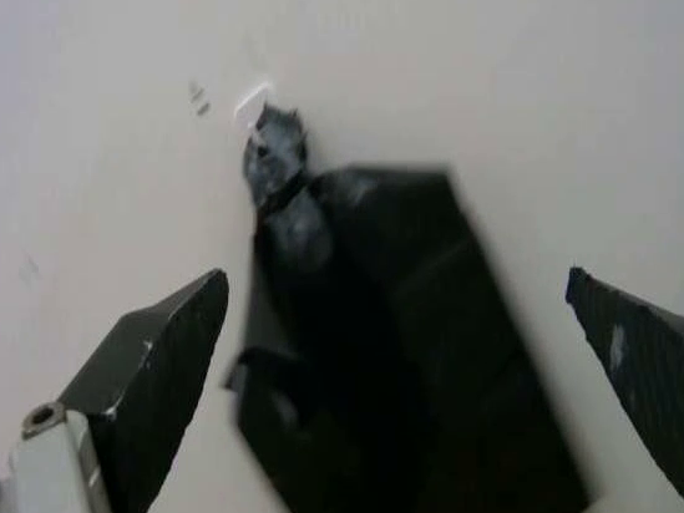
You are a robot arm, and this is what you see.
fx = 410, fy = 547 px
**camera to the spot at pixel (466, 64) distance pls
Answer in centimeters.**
39.0

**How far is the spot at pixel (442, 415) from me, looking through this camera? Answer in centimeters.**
40.7

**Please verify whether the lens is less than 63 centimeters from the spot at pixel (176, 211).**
Yes

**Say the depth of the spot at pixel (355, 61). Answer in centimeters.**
40.8

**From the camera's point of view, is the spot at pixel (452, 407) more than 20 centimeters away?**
Yes

